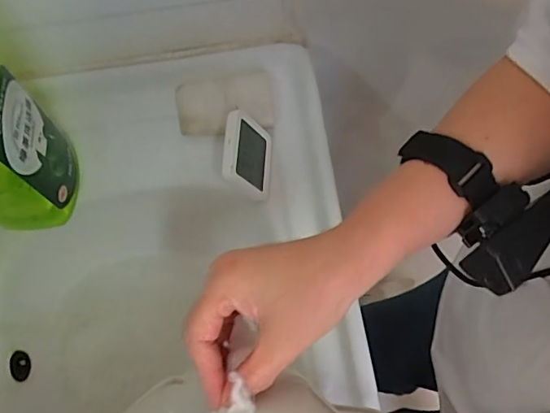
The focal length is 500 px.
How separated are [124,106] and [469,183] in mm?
401

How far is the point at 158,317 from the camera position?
59.2 centimetres

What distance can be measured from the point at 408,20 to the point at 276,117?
0.616 feet

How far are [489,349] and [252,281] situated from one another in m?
0.233

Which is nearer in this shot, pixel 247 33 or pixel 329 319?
pixel 329 319

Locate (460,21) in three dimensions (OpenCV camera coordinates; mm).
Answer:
(215, -215, 580)

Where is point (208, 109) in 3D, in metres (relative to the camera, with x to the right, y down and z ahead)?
(-0.074, -0.108, 0.557)

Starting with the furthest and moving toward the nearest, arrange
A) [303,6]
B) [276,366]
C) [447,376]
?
[303,6]
[447,376]
[276,366]

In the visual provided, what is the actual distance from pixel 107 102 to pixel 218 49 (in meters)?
0.137

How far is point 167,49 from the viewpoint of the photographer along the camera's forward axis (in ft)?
1.816

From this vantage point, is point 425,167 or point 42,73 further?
point 42,73

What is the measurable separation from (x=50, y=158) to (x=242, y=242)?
22.8cm

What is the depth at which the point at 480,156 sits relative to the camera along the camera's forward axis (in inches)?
11.52

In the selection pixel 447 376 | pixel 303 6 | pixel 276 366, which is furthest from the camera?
pixel 303 6

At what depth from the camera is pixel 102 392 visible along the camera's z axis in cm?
55.6

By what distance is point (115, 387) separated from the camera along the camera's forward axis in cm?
56.2

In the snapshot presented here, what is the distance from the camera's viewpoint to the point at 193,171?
0.550m

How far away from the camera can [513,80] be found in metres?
0.304

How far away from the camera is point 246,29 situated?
0.542 m

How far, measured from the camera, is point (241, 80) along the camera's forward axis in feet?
1.832

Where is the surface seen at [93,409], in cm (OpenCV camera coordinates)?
(-19.8, 22.2, 54.8)

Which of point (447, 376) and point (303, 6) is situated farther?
point (303, 6)

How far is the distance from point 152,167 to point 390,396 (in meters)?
0.614
